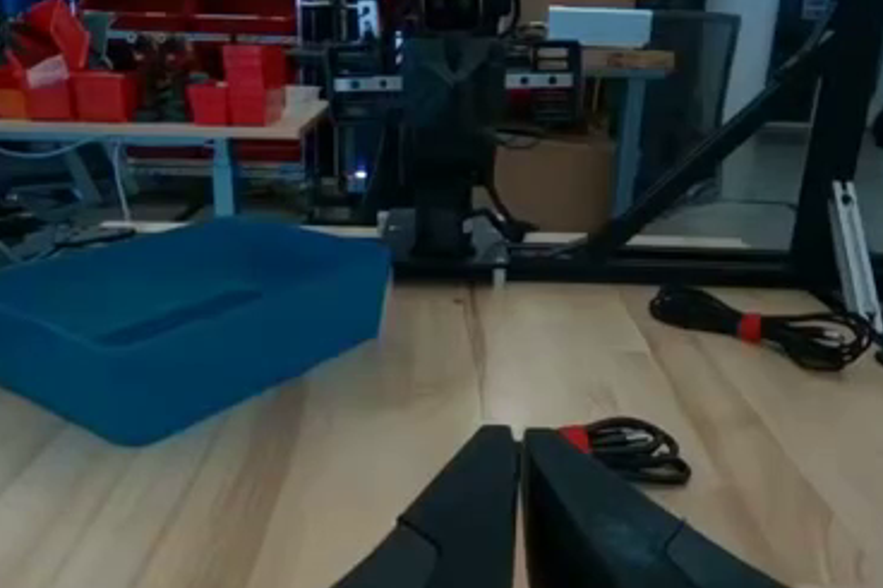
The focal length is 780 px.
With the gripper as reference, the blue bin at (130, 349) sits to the left.
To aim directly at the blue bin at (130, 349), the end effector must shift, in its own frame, down.
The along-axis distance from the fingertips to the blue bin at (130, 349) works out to 31 cm.
